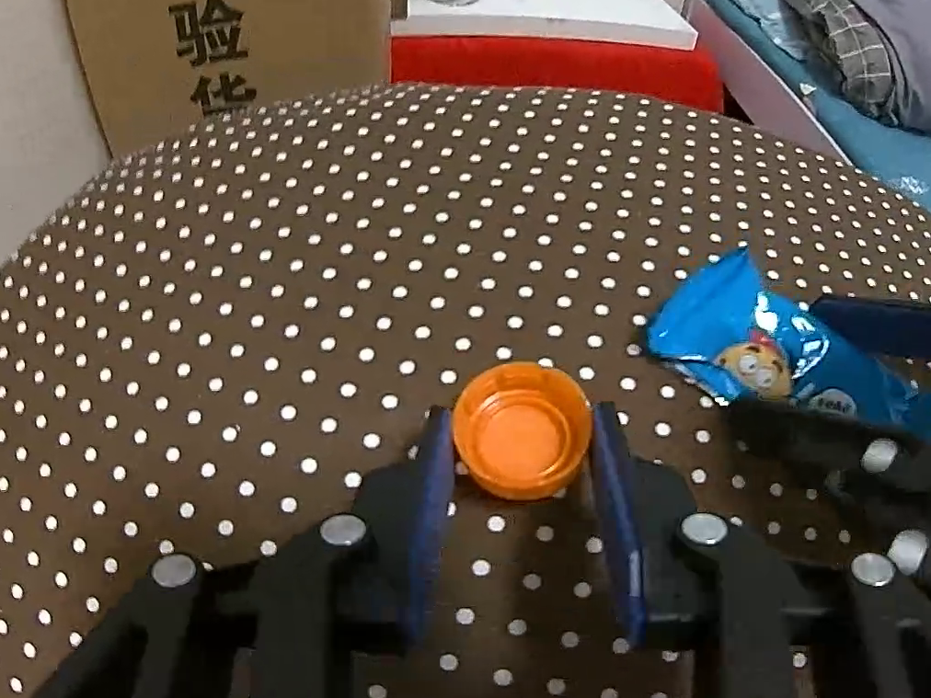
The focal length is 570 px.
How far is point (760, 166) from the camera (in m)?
0.240
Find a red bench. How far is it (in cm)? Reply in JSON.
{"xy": [551, 62], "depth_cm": 111.1}
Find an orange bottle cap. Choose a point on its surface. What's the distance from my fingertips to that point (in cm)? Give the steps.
Where the fingertips would meet: pixel (516, 426), depth ≈ 13.1 cm
Orange bottle cap: pixel (521, 443), depth ≈ 12.1 cm
Ahead = object depth − fingertip depth = 12.1 − 13.1 = -1.0 cm
Right of the fingertips ≈ 0.1 cm
Down from the fingertips ≈ 0.1 cm
Distance = √(ahead² + right² + down²) = √((-1.0)² + 0.1² + 0.1²) = 1.0 cm
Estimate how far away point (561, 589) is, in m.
0.115
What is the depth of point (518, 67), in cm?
111.1
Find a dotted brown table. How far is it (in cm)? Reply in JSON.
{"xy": [293, 291], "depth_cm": 16.2}
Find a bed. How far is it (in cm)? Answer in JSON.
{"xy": [928, 98], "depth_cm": 86.1}
